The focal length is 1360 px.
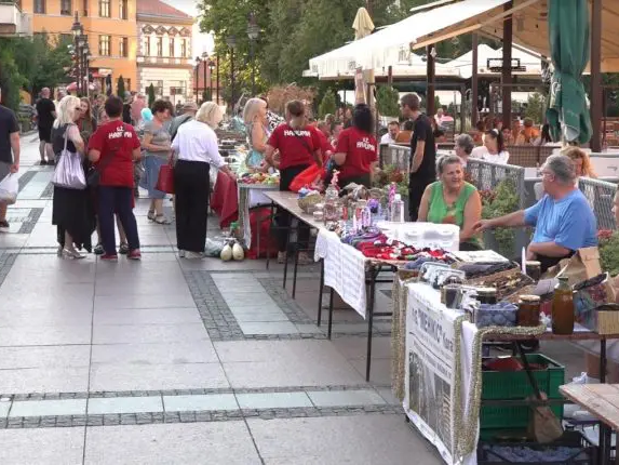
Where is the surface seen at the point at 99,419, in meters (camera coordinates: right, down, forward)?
(-1.16, 1.03, 7.56)

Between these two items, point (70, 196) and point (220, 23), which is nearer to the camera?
point (70, 196)

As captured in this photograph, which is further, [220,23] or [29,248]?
[220,23]

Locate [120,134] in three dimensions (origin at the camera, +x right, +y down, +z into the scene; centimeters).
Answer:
(-198, -102, 1426)

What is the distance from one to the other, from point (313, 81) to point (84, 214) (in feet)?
119

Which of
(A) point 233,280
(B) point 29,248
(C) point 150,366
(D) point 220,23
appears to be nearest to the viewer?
(C) point 150,366

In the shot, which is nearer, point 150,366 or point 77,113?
point 150,366

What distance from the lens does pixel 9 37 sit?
2249 inches

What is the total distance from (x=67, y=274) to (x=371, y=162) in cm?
330

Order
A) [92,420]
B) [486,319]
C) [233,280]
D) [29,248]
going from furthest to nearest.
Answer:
[29,248]
[233,280]
[92,420]
[486,319]

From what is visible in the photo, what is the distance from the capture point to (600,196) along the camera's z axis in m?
10.5

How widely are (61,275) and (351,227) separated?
15.0 ft

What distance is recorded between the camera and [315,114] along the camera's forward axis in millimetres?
42980

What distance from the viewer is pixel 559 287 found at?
6243 mm

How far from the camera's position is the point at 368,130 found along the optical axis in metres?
13.9

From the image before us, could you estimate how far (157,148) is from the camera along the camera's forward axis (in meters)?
18.5

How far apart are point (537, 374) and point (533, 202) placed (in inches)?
245

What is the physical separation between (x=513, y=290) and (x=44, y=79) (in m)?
66.1

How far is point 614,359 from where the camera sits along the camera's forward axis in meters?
7.07

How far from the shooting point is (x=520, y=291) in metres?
6.63

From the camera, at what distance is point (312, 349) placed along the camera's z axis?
381 inches

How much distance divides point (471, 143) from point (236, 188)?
3.91m

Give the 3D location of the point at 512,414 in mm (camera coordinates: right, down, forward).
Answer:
(996, 893, 6627)
